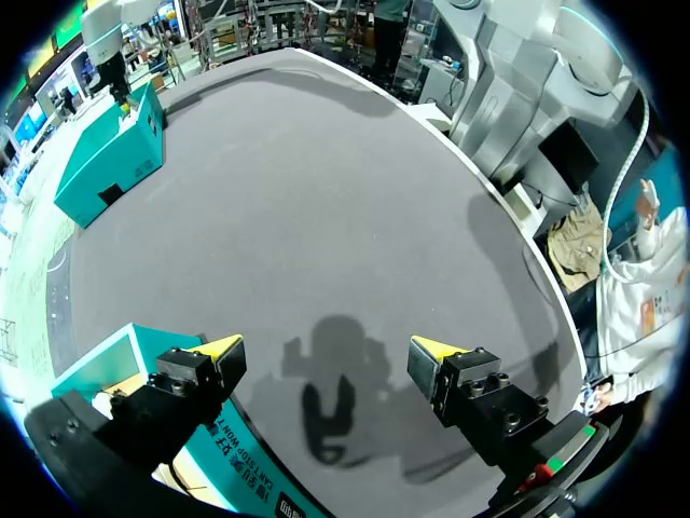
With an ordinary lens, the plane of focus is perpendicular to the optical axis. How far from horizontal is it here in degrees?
23°
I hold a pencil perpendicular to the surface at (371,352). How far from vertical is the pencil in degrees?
0°
